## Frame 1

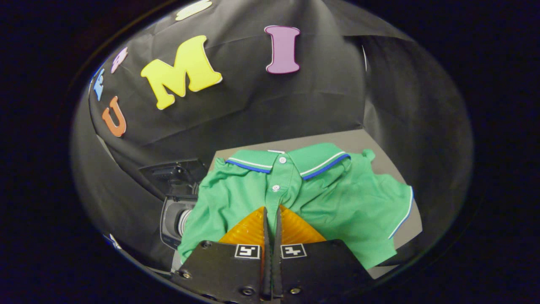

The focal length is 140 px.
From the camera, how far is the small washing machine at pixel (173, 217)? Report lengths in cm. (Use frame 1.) approx. 43.3 centimetres
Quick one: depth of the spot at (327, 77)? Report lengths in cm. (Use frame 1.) approx. 46.1 centimetres
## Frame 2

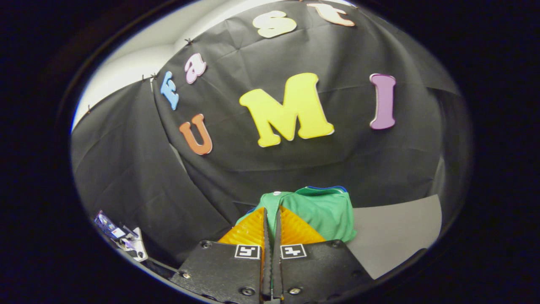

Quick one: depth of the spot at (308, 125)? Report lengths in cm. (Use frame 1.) approx. 65.3 centimetres
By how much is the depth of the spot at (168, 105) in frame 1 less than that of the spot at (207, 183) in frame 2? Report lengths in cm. 59.0 centimetres
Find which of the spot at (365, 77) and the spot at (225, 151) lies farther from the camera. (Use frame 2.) the spot at (225, 151)
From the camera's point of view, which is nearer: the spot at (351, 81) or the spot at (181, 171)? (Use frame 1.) the spot at (181, 171)
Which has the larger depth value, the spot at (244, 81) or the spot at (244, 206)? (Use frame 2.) the spot at (244, 206)
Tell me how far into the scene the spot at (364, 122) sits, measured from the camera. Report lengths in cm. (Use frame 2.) approx. 46.8 centimetres
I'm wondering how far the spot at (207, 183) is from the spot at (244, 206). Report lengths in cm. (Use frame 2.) approx. 39.2 centimetres
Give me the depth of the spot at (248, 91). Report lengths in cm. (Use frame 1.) approx. 50.9 centimetres
